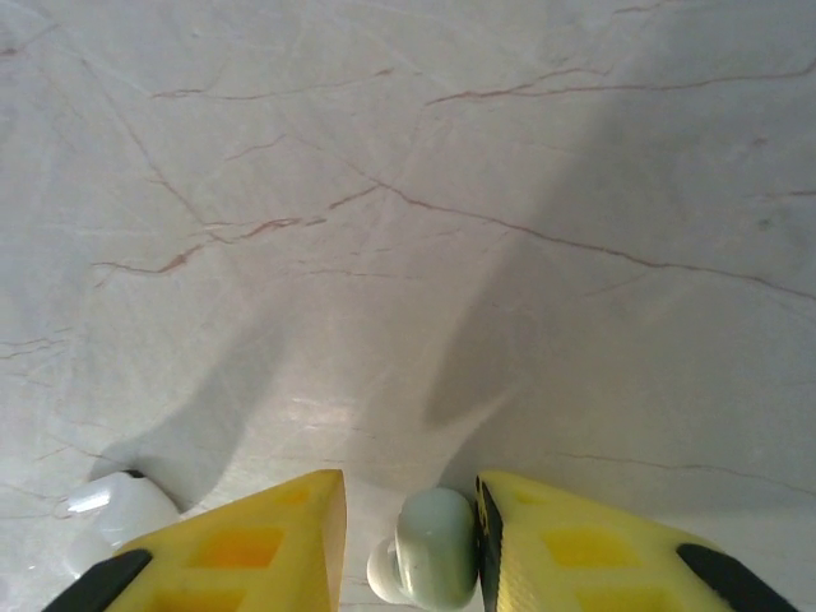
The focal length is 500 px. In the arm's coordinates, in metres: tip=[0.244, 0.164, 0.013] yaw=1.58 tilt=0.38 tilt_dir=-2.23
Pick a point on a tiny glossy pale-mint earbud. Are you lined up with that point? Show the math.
Tiny glossy pale-mint earbud: at (431, 551)
Going straight down, the gripper lands at: (410, 496)
Gap right in the picture ≈ 0.006 m
Gap up in the picture ≈ -0.005 m
Picture right, in the arm's axes = (cos(yaw), sin(yaw)) = (cos(1.58), sin(1.58)) = (-0.009, 1.000)
Picture up, in the arm's axes = (-sin(yaw), cos(yaw)) = (-1.000, -0.009)
Move = gap right · picture right + gap up · picture up = 0.006 · (-0.009, 1.000) + (-0.005) · (-1.000, -0.009) = (0.005, 0.006) m
Goal = tip + move = (0.244, 0.164) + (0.005, 0.006) = (0.249, 0.170) m
Length of the move = √(0.005² + 0.006²) = 0.008 m
Lined up (within 0.02 m)? 0.008 < 0.02, so yes
